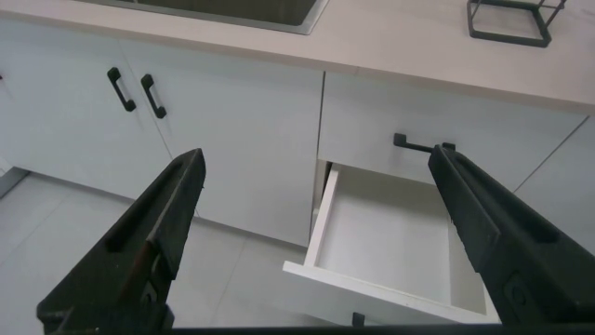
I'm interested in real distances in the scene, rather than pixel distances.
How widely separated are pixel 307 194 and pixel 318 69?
0.347 m

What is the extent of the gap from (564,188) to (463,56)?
11.40 inches

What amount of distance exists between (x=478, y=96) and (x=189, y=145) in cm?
58.1

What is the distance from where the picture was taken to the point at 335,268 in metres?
0.657

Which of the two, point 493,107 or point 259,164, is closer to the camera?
point 493,107

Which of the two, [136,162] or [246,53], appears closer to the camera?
[246,53]

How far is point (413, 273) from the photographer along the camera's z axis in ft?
2.162

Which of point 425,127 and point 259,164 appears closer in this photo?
point 425,127

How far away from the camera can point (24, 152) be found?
991mm

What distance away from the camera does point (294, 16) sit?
51.9cm

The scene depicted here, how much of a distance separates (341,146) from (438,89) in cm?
20.2

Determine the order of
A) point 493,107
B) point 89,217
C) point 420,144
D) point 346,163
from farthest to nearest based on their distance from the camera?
1. point 89,217
2. point 346,163
3. point 420,144
4. point 493,107

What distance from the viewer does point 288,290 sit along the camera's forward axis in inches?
21.32

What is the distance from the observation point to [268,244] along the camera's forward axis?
1.041m

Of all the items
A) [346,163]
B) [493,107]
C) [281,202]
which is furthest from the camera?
[281,202]

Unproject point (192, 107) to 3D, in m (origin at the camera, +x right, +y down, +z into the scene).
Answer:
(-0.200, -0.127, 0.600)

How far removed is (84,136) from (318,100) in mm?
677

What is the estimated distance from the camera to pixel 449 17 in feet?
1.774

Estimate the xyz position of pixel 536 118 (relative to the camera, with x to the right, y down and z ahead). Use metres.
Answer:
(0.343, -0.075, 0.418)

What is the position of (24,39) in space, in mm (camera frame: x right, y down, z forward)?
(-522, -257, 585)

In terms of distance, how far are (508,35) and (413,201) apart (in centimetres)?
41.1

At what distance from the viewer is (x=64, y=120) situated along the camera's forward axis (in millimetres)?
774

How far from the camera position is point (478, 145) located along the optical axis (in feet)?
1.586
